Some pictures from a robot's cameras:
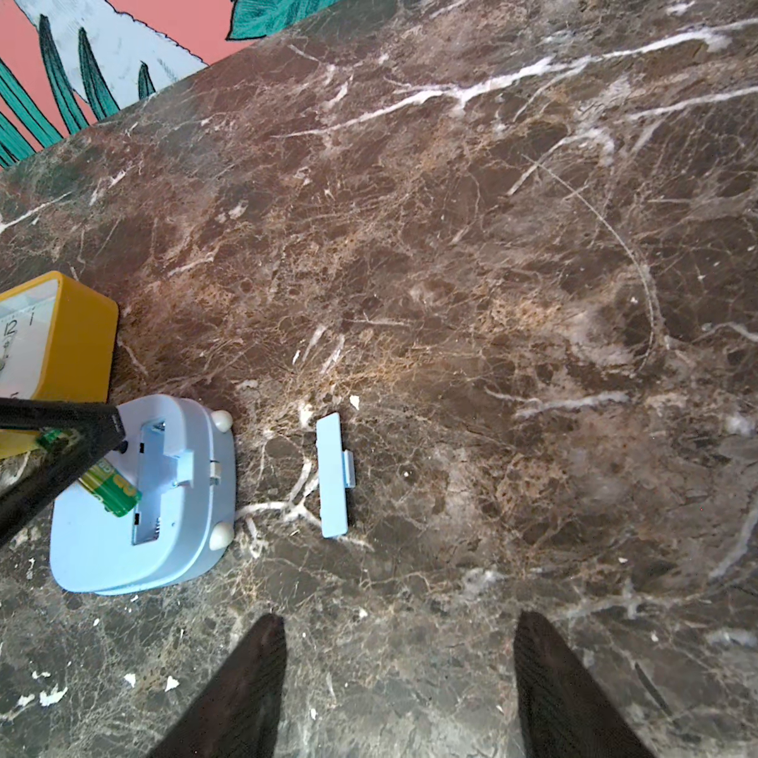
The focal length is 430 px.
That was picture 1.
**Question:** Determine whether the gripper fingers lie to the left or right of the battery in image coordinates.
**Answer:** Right

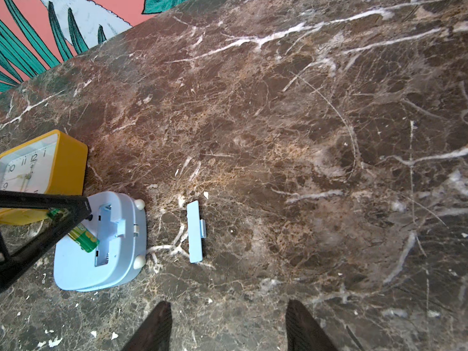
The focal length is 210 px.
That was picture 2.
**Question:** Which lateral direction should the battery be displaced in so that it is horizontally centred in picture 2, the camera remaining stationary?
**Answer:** Right

